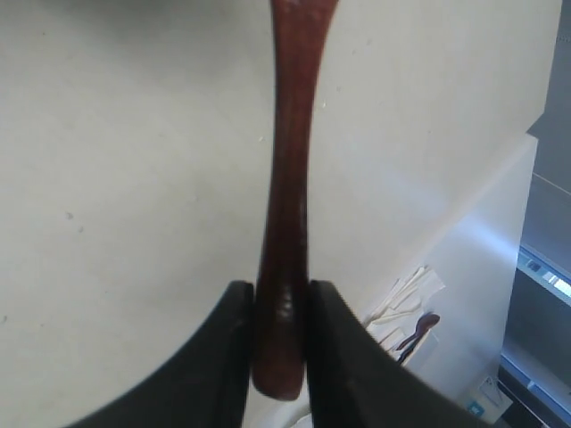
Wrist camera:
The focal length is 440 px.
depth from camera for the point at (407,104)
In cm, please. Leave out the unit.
34

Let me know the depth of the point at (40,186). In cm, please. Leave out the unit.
19

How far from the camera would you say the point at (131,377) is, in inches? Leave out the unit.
12

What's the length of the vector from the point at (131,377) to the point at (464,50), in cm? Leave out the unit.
35

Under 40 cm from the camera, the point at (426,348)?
no

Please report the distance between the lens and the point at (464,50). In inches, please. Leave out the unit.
14

